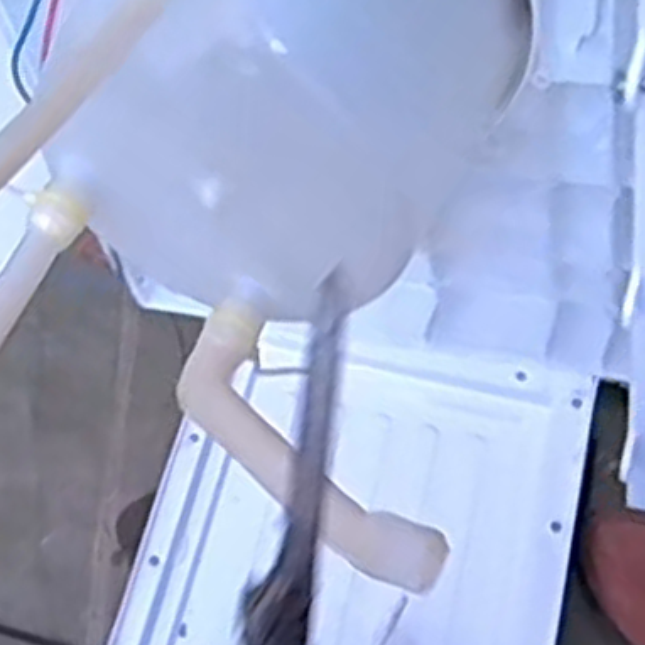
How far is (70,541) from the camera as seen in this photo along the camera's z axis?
81.6cm

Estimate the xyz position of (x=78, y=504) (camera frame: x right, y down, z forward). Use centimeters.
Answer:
(-19.3, 14.4, 84.0)

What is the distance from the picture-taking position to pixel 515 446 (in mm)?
818

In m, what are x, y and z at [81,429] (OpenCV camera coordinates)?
(-0.201, 0.090, 0.888)

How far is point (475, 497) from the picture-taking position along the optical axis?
2.664ft

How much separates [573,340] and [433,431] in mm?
422

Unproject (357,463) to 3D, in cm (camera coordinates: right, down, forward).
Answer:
(2.5, 10.8, 83.5)

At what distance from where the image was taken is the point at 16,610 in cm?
79.0

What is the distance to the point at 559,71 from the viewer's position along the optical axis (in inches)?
13.46

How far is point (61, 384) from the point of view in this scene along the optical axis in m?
0.900

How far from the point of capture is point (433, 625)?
773 mm

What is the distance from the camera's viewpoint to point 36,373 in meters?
0.894

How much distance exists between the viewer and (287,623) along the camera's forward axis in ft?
0.630
